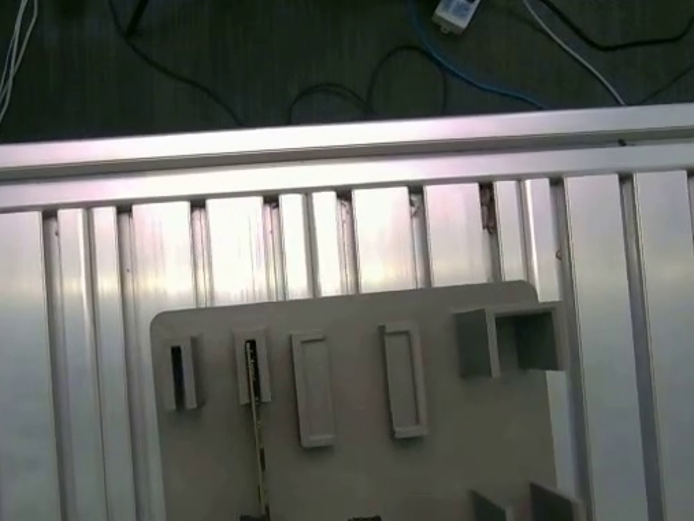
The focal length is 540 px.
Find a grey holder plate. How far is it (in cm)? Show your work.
Pixel: (379, 429)
Edge pixels: (166, 489), (552, 454)
Apparent span = sqrt((552 - 166)^2 + (489 - 454)^2) = 388 px
Real span: about 20.5 cm
Depth = focal length * real span / apparent span = 540 * 20.5 / 388 = 28.5 cm
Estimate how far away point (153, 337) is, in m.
0.283
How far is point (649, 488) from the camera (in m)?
0.295
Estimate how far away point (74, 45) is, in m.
1.139
